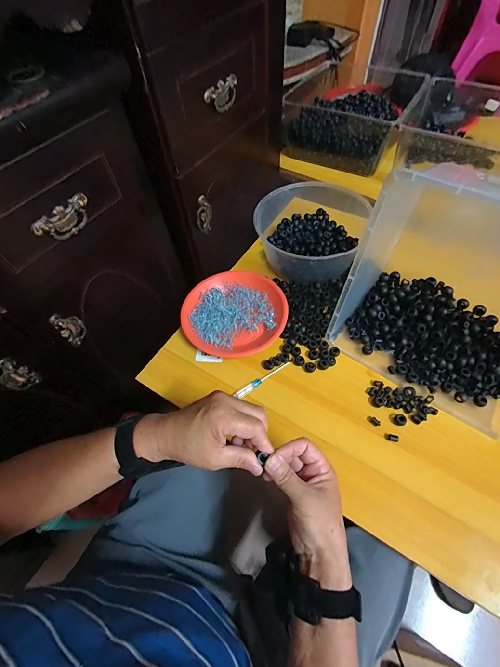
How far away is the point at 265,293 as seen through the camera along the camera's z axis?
59.8cm

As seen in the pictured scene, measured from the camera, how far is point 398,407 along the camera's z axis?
0.47m

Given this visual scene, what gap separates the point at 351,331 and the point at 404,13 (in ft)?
6.75

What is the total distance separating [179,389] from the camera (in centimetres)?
51.6

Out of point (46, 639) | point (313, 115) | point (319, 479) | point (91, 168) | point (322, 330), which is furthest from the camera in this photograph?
point (313, 115)

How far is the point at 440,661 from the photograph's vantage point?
511 mm

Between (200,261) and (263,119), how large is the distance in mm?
339

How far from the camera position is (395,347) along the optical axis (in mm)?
510

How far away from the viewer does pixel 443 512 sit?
402mm

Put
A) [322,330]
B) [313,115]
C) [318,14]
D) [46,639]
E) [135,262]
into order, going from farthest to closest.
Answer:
[318,14] > [313,115] > [135,262] > [322,330] > [46,639]

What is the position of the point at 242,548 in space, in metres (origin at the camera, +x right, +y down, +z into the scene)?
(-0.020, 0.549, 0.778)

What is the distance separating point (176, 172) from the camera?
534mm

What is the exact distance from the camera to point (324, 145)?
30.80 inches

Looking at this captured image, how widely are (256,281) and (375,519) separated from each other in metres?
0.44

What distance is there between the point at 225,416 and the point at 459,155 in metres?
0.92

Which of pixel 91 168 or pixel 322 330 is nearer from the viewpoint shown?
pixel 91 168

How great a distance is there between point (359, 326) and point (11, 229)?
1.776 ft

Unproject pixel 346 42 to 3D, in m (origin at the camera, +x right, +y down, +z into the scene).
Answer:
(0.351, -1.062, 1.111)

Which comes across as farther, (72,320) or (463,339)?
(72,320)

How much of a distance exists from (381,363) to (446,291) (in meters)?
0.15

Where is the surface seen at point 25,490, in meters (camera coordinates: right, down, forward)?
(-0.241, 0.169, 0.326)

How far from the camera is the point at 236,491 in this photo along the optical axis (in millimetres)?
868

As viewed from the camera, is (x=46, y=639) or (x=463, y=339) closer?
(x=46, y=639)
